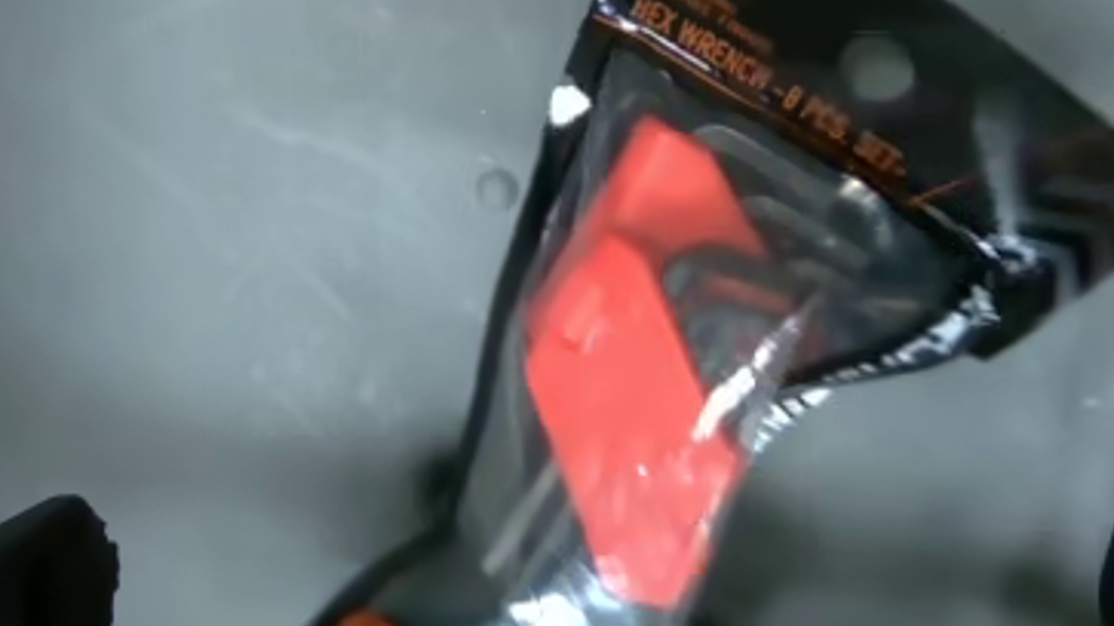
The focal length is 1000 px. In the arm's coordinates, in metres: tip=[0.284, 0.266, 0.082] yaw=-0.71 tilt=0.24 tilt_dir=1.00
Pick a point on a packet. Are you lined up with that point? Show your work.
Packet: at (836, 194)
Where the gripper would land: (612, 380)
Offset right in the image ≈ 0.031 m
Offset up in the image ≈ 0.024 m
Image right, in the arm's axes = (cos(yaw), sin(yaw)) = (cos(-0.71), sin(-0.71)) = (0.758, -0.652)
Image up, in the arm's axes = (-sin(yaw), cos(yaw)) = (0.652, 0.758)
Move = offset right · image right + offset up · image up = 0.031 · (0.758, -0.652) + 0.024 · (0.652, 0.758) = (0.039, -0.002) m
New position = tip + move = (0.284, 0.266) + (0.039, -0.002) = (0.323, 0.264) m
Distance to move = √(0.039² + (-0.002)²) = 0.039 m
Lined up (within 0.02 m)? 0.039 ≥ 0.02, so no
